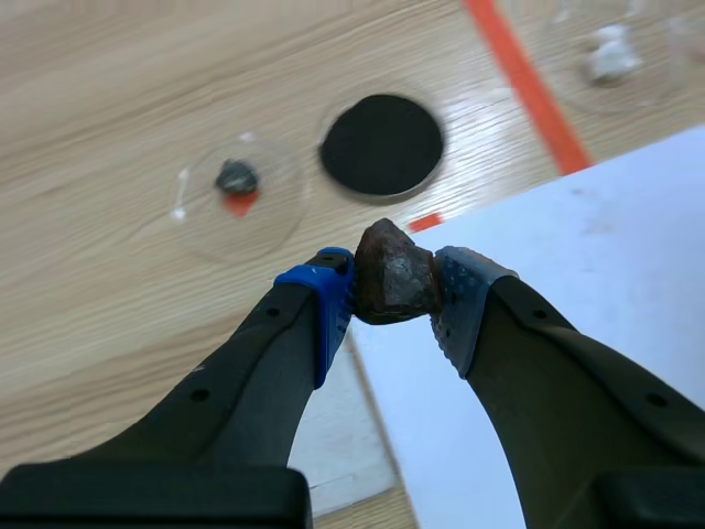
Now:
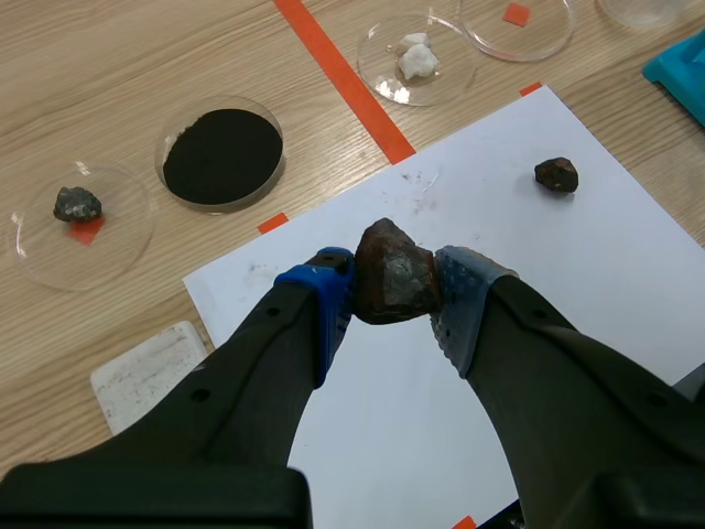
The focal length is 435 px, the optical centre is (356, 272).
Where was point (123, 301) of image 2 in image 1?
[269, 279]
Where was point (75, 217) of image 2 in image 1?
[233, 190]
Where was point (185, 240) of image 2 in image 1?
[334, 227]
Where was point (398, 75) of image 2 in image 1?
[583, 74]
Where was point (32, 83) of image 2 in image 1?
[205, 49]
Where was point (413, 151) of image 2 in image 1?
[590, 163]
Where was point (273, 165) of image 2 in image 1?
[432, 162]
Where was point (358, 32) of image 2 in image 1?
[542, 19]
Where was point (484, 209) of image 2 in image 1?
[667, 242]
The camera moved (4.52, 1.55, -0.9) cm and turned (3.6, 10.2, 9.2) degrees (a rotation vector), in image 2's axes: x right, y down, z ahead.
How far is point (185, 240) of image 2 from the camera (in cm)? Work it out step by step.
Match in image 1: (334, 227)
Lens distortion: small
Corrected for the turn = (334, 227) rotated by (-3.6, -10.2, -9.2) degrees = (250, 264)
Disparity in x = 250 - 185 = 65 px
Pixels from centre = 250 - 356 = -106 px
Depth = (focal length × move right - pixels from centre × move ahead) / disparity = (435 × 4.52 - (-106) × (-0.9)) / 65 = (1966.2 - 95.4) / 65 = 1870.8 / 65 = 28.8 cm
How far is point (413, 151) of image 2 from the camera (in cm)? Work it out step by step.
Match in image 1: (590, 163)
Lens distortion: small
Corrected for the turn = (590, 163) rotated by (-3.6, -10.2, -9.2) degrees = (480, 171)
Disparity in x = 480 - 413 = 67 px
Pixels from centre = 480 - 356 = 124 px
Depth = (focal length × move right - pixels from centre × move ahead) / disparity = (435 × 4.52 - 124 × (-0.9)) / 67 = (1966.2 - (-111.6)) / 67 = 2077.8 / 67 = 31.0 cm
